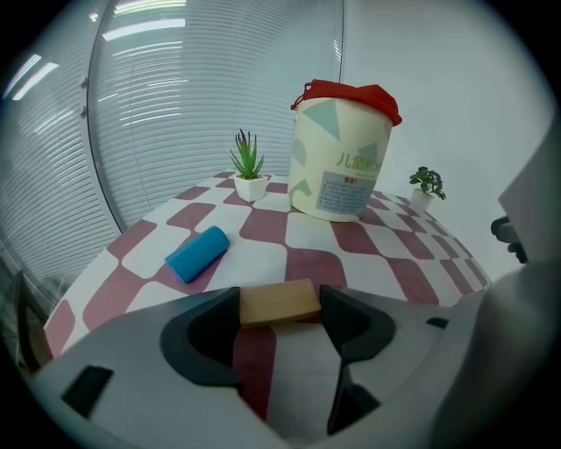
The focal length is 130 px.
I need to know: is the surface at <194, 230> over 300 mm from the camera? (Y/N)
N
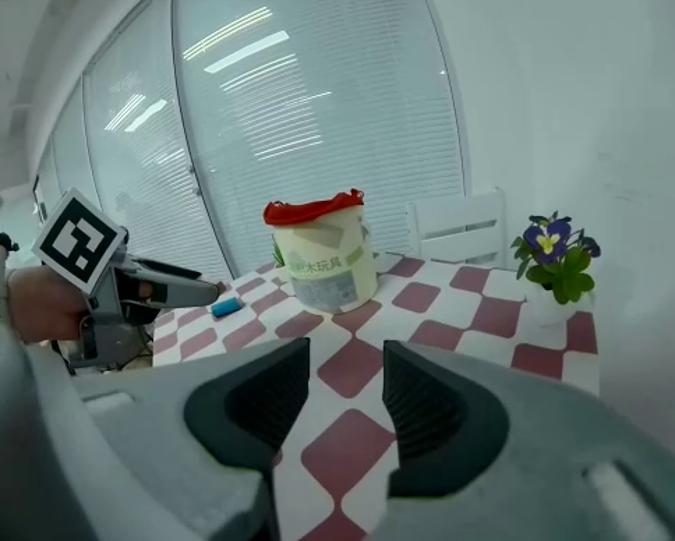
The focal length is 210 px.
I need to know: is the surface at <184, 205> over 1700 mm from the camera? (Y/N)
N
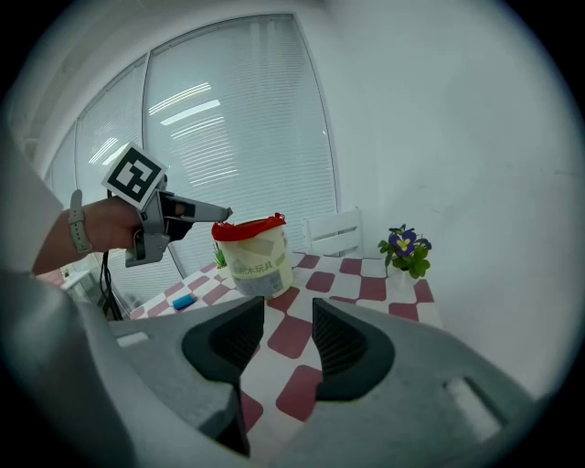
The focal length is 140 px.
I need to know: is the surface at <377, 303> over 110 mm from the camera? (Y/N)
Y
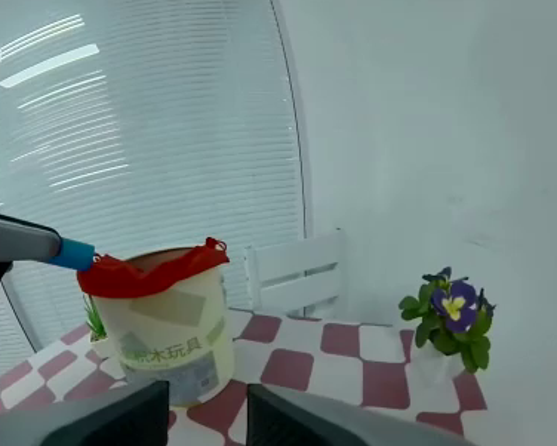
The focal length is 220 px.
I need to know: is the surface at <391, 248> over 400 mm from the camera? (Y/N)
Y
